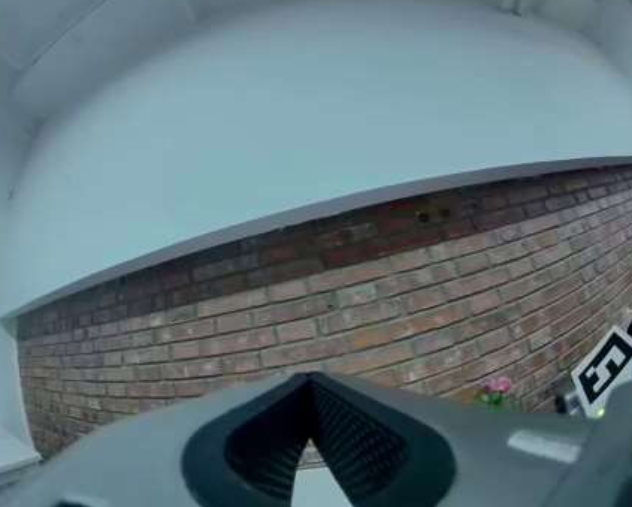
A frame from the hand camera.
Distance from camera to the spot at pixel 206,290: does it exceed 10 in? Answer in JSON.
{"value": true}
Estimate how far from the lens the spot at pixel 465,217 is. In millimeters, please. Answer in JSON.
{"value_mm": 651}
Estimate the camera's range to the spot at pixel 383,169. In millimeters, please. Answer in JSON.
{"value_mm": 553}
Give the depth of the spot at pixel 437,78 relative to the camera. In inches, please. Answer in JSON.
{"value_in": 25.5}
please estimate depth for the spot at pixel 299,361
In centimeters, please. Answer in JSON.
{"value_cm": 56.9}
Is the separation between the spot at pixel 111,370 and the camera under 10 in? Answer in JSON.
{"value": false}
